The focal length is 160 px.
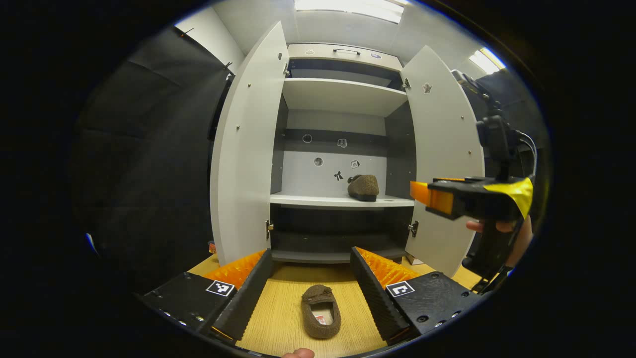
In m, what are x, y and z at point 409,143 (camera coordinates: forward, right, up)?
(0.491, 0.338, 0.157)

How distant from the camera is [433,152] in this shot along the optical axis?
0.354m

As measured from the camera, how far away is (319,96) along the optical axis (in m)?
0.547

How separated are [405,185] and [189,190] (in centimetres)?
98.9

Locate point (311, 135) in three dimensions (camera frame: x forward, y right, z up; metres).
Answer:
(0.674, -0.019, 0.228)

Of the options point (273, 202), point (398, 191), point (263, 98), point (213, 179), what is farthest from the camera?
point (398, 191)

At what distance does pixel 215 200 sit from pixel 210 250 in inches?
18.80

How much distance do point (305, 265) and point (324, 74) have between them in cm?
93.1

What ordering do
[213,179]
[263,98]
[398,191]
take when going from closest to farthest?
[213,179], [263,98], [398,191]

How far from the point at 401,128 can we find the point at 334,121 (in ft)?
0.988

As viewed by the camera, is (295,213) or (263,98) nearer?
(263,98)

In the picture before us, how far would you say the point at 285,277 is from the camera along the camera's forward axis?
17.62 inches

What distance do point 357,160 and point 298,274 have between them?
583 millimetres

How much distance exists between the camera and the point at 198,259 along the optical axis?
2.024ft

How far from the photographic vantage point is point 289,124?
2.191 ft

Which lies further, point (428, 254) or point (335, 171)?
point (335, 171)

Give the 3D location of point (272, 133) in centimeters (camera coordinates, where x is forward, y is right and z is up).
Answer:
(40.4, -12.0, 15.0)

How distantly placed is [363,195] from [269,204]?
0.875 ft

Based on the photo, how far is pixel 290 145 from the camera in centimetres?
67.4

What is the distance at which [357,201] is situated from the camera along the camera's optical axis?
433 millimetres

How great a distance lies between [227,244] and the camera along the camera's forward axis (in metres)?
0.191

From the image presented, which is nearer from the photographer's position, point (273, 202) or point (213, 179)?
point (213, 179)

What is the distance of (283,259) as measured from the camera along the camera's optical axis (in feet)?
1.320
